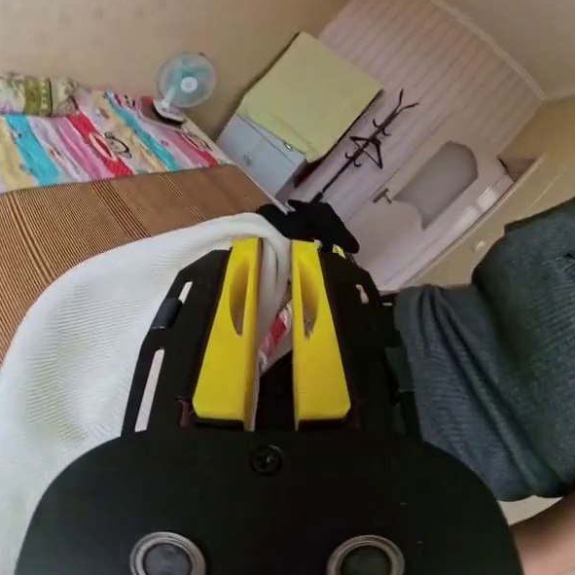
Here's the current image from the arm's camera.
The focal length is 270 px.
(1) Give the depth of pixel <346, 396> relative to the camera. [cm]
Solution: 7.1 cm
(2) Which has the larger depth value, pixel <300, 494> or pixel <343, 401>?
Solution: pixel <343, 401>
(3) the camera and pixel <165, 408> more than 4 cm apart? Return a boolean.
Solution: true
(4) Which one is more in the foreground, pixel <178, 471> or pixel <312, 379>?
Solution: pixel <178, 471>
(5) What's the spatial distance between pixel <300, 494> and pixel <178, 471> in cm?
Solution: 2.5 cm
